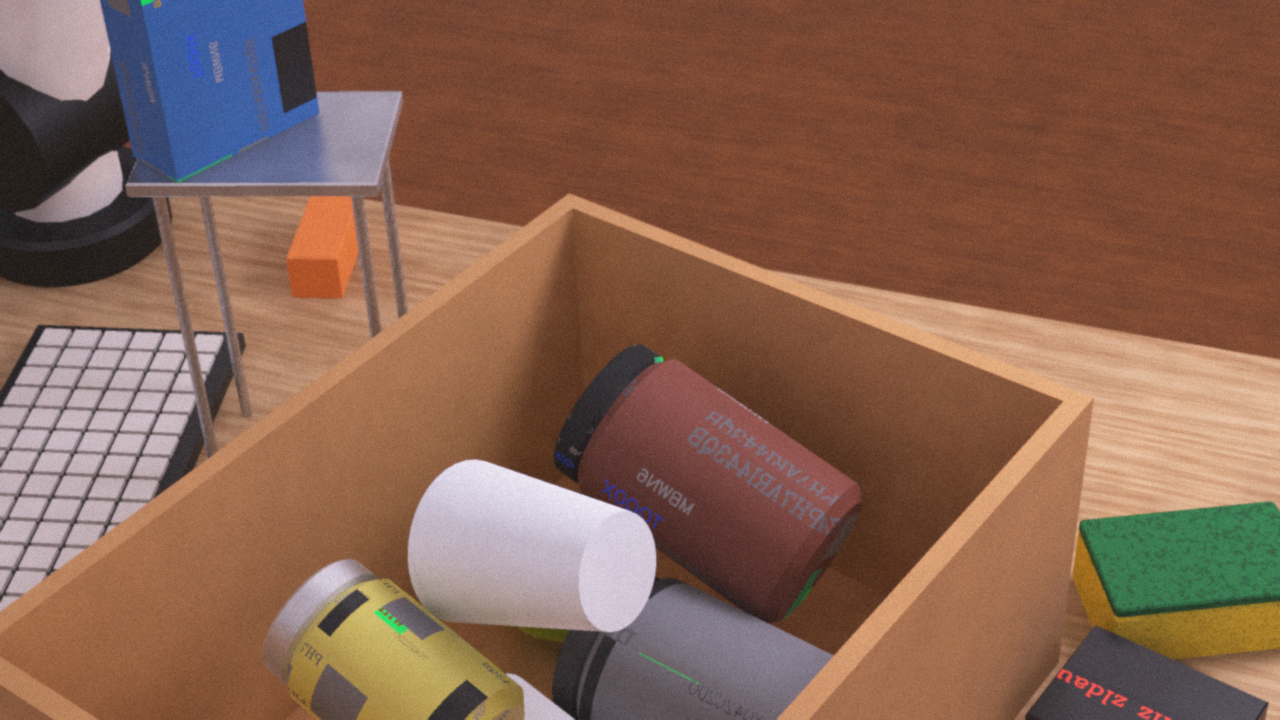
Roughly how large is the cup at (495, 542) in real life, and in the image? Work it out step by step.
Physical size: about 10.4 cm
Endpoints: (409, 537), (655, 553)
Size in pixels = sqrt((655 - 409)^2 + (553 - 537)^2) = 247 px
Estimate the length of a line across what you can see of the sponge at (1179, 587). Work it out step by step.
Physical size: about 7.5 cm
Endpoints: (1172, 511), (1187, 657)
Size in pixels = sqrt((1187 - 1172)^2 + (657 - 511)^2) = 147 px
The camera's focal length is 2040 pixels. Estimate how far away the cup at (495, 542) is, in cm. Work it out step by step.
Distance = focal length * physical size / size in pixels = 2040 * 10.4 / 247 = 85.9 cm
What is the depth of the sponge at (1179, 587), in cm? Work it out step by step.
Distance = focal length * physical size / size in pixels = 2040 * 7.5 / 147 = 104.1 cm
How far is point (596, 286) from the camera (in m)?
1.069
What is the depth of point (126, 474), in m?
1.129
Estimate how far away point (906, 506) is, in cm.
101.1
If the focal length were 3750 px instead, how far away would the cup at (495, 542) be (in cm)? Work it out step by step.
Distance = focal length * physical size / size in pixels = 3750 * 10.4 / 247 = 157.9 cm
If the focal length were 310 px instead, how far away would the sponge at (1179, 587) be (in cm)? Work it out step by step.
Distance = focal length * physical size / size in pixels = 310 * 7.5 / 147 = 15.8 cm
